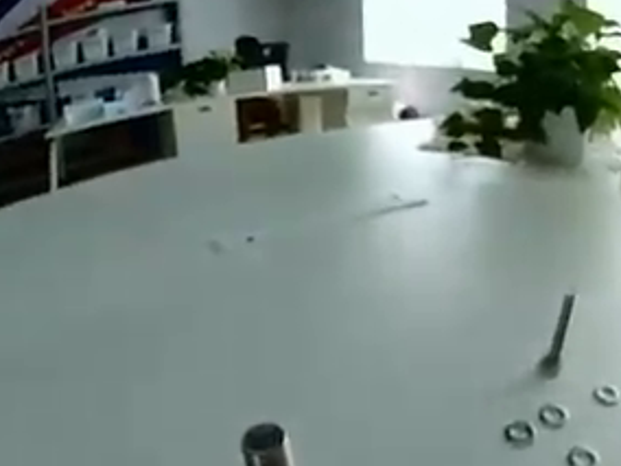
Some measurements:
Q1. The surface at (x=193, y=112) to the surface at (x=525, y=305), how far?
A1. About 272 cm.

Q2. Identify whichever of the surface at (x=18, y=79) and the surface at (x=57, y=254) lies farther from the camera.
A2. The surface at (x=18, y=79).

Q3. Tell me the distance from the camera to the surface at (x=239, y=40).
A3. About 404 cm.

